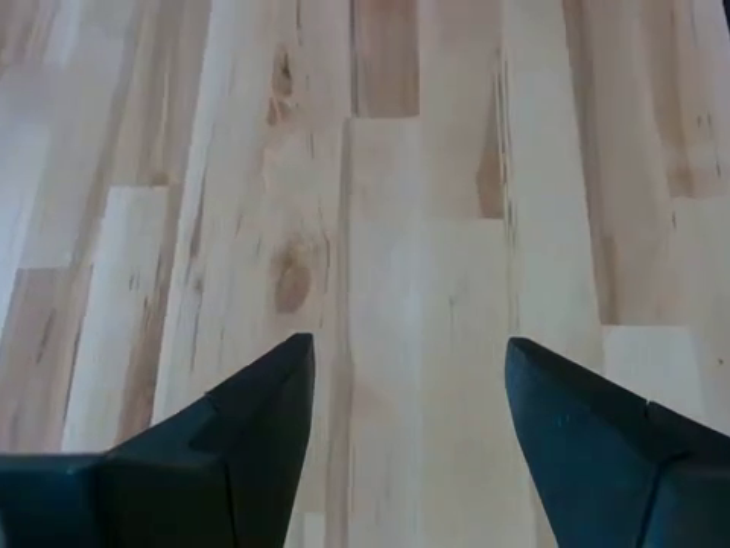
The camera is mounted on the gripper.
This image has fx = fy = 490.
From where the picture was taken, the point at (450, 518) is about 21.3 centimeters away.
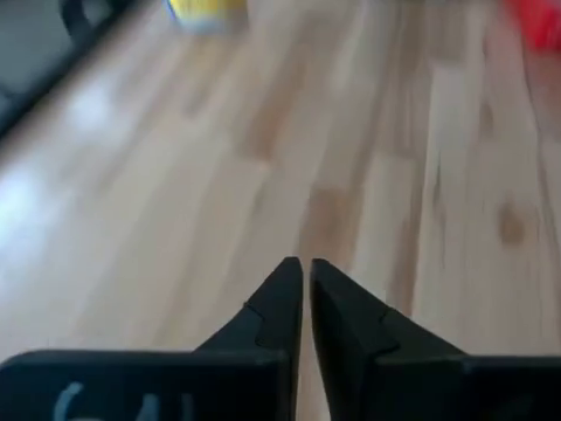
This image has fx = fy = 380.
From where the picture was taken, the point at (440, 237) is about 27.7 centimeters away.
